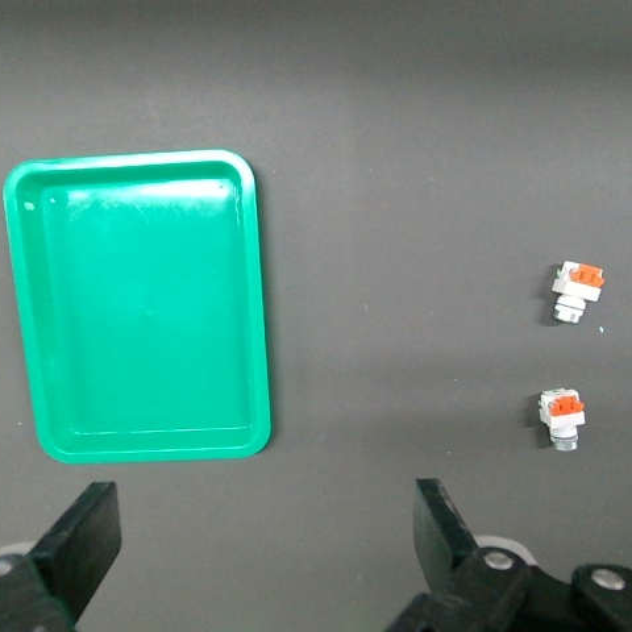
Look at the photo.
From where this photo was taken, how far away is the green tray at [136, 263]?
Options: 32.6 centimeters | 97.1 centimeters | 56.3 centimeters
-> 56.3 centimeters
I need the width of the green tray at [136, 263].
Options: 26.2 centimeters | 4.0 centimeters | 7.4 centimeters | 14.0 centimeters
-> 26.2 centimeters
